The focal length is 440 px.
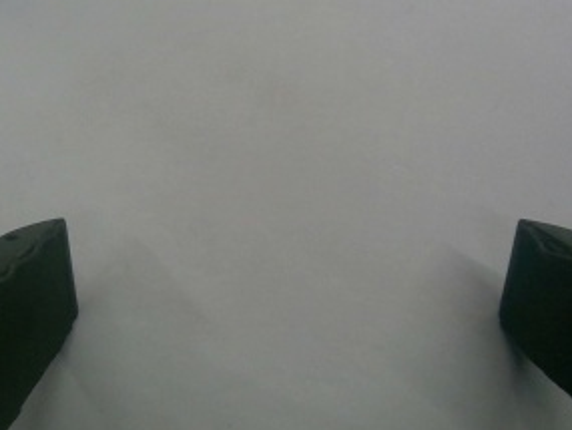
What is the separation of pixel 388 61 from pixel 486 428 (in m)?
0.10

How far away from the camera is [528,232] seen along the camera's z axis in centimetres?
8.1

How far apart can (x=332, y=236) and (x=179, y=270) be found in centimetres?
3.7

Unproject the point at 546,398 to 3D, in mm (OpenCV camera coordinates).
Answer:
(55, 39, 97)

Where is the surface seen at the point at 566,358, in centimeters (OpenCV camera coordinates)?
(4.5, 2.3, 7.5)

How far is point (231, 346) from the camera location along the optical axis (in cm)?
9.5

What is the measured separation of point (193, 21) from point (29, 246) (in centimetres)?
9.5

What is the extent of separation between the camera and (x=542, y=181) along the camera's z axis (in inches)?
4.68

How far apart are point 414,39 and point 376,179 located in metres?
0.05

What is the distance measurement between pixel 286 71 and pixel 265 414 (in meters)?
0.09

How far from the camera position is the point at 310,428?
90 mm

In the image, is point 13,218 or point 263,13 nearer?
point 13,218

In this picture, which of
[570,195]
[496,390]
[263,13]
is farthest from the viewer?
[263,13]

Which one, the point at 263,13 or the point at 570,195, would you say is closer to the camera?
the point at 570,195

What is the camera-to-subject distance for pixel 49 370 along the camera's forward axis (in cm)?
8.8

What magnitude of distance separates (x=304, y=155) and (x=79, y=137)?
61mm

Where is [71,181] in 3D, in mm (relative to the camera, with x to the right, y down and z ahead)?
(-55, -9, 107)

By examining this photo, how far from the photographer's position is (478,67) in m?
0.14

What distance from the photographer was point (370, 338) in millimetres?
98

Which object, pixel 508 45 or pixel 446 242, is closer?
pixel 446 242

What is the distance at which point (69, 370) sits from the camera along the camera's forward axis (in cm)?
9.0

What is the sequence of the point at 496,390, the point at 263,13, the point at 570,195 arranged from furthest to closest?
the point at 263,13, the point at 570,195, the point at 496,390

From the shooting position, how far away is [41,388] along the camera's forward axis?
8.7cm
